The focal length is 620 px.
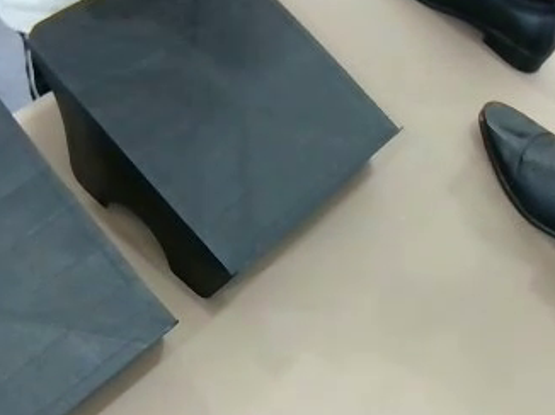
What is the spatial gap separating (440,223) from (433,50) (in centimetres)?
24.9

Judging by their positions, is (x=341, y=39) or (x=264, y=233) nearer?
(x=264, y=233)

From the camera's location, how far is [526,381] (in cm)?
48.6

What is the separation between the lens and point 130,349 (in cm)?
38.2

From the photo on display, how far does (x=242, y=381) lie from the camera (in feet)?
1.463

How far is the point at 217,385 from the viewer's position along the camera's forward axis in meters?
0.441

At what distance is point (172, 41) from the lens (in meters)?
0.484

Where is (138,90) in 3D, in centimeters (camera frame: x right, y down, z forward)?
(-10.4, -9.0, 45.5)

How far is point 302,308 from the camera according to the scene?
1.602ft

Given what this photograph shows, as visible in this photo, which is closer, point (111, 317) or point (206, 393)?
point (111, 317)

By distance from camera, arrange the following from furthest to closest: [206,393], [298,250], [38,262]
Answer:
1. [298,250]
2. [206,393]
3. [38,262]

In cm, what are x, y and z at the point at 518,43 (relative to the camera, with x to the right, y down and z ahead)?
(28.6, -20.1, 68.2)

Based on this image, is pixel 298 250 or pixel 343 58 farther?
pixel 343 58

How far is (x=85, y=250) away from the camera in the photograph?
39.4 cm

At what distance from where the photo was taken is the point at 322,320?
1.592ft

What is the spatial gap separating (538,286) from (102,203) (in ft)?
1.324

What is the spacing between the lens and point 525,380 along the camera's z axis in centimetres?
48.6

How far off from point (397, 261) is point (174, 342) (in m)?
0.206

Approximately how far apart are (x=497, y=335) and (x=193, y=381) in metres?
0.265

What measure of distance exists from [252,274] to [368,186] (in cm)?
14.7

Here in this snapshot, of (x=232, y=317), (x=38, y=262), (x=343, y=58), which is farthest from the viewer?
(x=343, y=58)

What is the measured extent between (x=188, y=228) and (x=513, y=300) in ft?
0.990

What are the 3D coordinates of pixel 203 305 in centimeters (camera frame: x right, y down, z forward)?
(-5.8, 7.6, 47.5)
